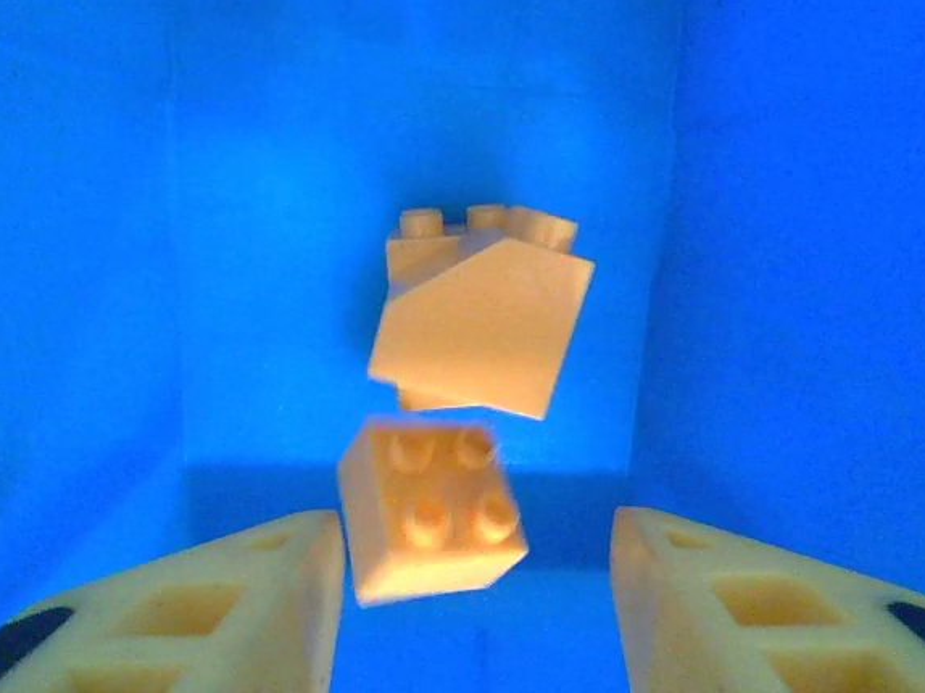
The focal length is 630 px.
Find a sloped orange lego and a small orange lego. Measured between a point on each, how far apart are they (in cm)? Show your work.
Sloped orange lego: at (477, 323), depth ≈ 10.6 cm
Small orange lego: at (431, 510), depth ≈ 9.3 cm
Offset in the image plane ≈ 2.8 cm
Depth offset = 10.6 - 9.3 = 1.3 cm
Distance = √(offset in the image plane² + depth offset²) = √(2.8² + 1.3²) = 3.1 cm
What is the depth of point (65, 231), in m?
0.11
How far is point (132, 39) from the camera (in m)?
0.13
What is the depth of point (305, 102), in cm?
15.7
